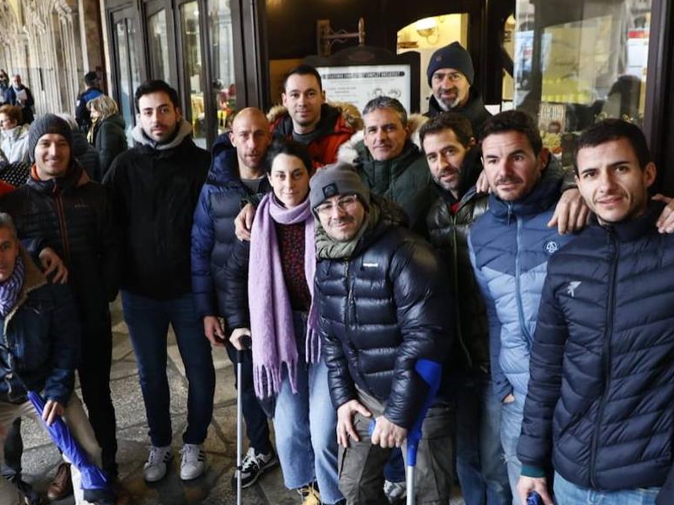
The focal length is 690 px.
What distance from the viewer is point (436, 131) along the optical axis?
279 centimetres

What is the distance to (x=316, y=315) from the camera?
311cm

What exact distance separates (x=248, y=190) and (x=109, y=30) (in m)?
8.61

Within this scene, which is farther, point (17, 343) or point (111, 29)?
point (111, 29)

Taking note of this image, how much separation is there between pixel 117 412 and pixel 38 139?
7.22 feet

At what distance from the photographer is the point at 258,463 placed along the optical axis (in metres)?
3.92

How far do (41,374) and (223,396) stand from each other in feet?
6.31

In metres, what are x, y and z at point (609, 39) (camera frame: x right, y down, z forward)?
(1.28, -1.00, 3.27)

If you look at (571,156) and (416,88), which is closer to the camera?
(571,156)

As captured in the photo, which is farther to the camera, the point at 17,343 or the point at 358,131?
the point at 358,131

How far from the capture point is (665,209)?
78.4 inches

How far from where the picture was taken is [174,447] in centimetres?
426

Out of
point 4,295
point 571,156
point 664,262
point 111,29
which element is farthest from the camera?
point 111,29

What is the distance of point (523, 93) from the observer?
12.8 ft

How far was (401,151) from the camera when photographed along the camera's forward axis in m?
3.32

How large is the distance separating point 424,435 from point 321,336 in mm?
583

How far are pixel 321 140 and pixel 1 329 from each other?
1.89 meters

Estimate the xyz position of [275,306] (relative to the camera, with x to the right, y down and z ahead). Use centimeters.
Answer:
(-29, 25, 320)

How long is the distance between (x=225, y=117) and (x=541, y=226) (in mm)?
5880

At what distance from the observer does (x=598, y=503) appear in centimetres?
210

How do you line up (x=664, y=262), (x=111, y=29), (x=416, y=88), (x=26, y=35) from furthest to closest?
(x=26, y=35) → (x=111, y=29) → (x=416, y=88) → (x=664, y=262)

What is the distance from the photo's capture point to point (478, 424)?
3.01 m

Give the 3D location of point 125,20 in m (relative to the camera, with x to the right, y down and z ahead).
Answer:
(-3.06, -3.35, 9.96)
